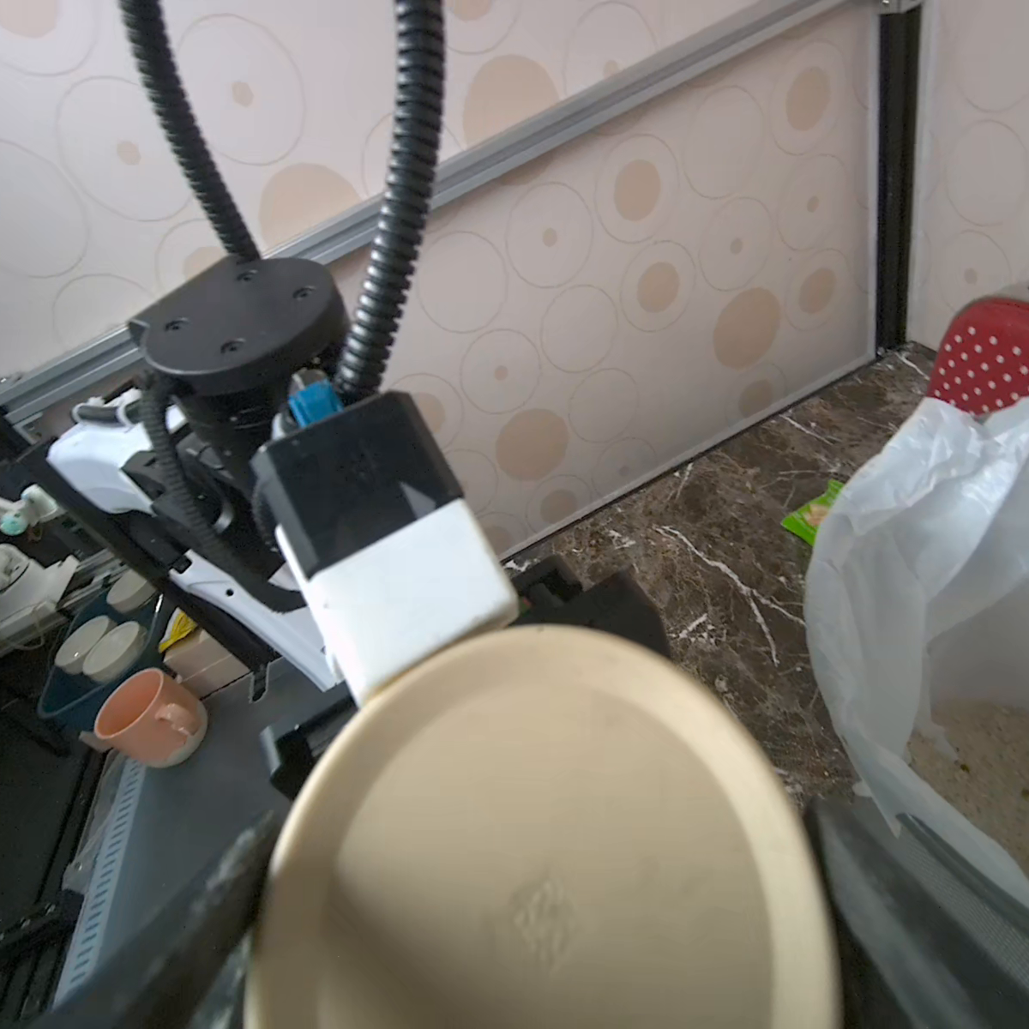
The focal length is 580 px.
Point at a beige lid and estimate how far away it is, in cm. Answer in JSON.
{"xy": [478, 795], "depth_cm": 8.7}
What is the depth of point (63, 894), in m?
0.650
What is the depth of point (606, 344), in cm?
75.0
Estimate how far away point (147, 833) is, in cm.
68.5
